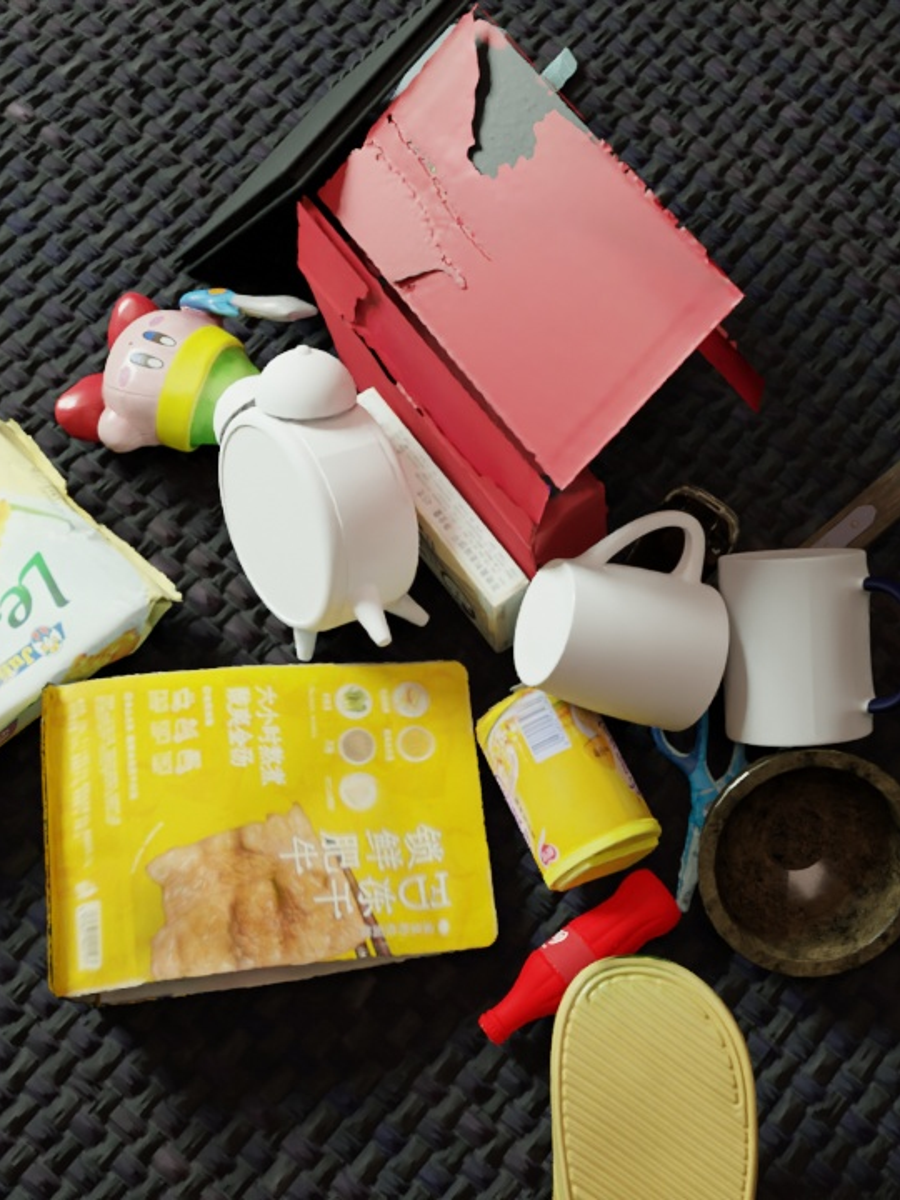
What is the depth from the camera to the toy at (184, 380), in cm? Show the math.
Edges: (55, 419), (315, 308)
True span parallel to the image plane ≈ 16.7 cm
Apparent span = sqrt((315 - 55)^2 + (419 - 308)^2) = 283 px
Focal length ≈ 1530 px
Distance = focal length * true span / apparent span = 1530 * 16.7 / 283 = 90.3 cm
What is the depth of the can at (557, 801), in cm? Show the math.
Edges: (522, 686), (613, 874)
True span parallel to the image plane ≈ 11.3 cm
Apparent span = sqrt((613 - 522)^2 + (874 - 686)^2) = 209 px
Distance = focal length * true span / apparent span = 1530 * 11.3 / 209 = 82.7 cm
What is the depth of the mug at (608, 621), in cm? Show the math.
Edges: (658, 511), (656, 728)
True span parallel to the image plane ≈ 11.4 cm
Apparent span = sqrt((658 - 656)^2 + (728 - 511)^2) = 217 px
Distance = focal length * true span / apparent span = 1530 * 11.4 / 217 = 80.4 cm
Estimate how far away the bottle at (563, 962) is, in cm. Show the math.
Edges: (485, 1035), (667, 888)
True span parallel to the image plane ≈ 12.3 cm
Apparent span = sqrt((667 - 485)^2 + (1035 - 888)^2) = 234 px
Distance = focal length * true span / apparent span = 1530 * 12.3 / 234 = 80.4 cm
